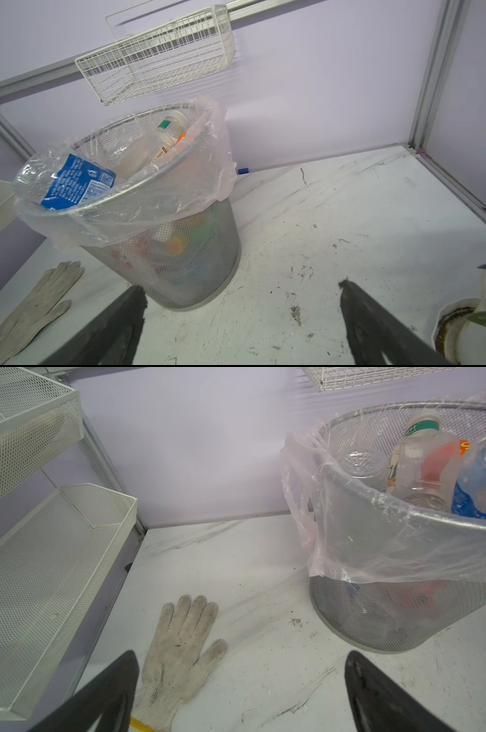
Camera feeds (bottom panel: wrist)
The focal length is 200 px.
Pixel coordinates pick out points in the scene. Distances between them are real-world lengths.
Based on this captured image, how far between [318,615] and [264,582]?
129mm

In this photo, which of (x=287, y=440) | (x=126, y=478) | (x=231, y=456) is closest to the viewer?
(x=287, y=440)

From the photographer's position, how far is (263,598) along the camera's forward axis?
43.9cm

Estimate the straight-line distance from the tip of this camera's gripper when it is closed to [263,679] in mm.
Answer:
291

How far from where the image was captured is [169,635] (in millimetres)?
408

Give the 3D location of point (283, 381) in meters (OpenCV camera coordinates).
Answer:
(0.084, -0.323, 0.416)

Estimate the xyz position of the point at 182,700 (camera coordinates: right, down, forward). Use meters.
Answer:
(-0.096, 0.227, 0.333)

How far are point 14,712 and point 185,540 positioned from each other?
43.3 cm

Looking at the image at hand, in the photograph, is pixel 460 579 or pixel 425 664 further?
pixel 425 664

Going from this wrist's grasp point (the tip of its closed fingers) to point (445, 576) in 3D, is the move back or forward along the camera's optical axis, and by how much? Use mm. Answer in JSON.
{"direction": "forward", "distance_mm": 70}

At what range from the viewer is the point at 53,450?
0.275 m

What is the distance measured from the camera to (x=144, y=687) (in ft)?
1.150

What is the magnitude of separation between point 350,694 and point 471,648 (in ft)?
1.333

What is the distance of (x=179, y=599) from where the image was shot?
45.4 centimetres

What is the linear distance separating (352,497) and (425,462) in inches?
6.53

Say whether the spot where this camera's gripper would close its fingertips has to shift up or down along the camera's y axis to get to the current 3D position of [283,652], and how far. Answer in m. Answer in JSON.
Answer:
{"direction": "down", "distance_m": 0.120}

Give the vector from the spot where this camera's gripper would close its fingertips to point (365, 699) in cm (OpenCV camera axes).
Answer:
(4.9, 0.6, -1.4)

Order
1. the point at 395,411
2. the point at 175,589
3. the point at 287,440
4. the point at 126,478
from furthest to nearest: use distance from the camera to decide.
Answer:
the point at 126,478, the point at 175,589, the point at 395,411, the point at 287,440

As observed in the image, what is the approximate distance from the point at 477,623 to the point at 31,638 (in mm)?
717

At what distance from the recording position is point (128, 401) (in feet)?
1.462

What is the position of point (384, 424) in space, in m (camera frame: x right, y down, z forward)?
(0.214, -0.175, 0.306)

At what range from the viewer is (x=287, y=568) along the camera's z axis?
0.480 metres

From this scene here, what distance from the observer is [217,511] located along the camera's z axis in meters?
0.641

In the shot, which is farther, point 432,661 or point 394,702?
point 432,661

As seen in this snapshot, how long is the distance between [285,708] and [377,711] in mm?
290

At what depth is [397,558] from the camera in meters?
0.169

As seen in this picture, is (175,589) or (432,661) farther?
(175,589)
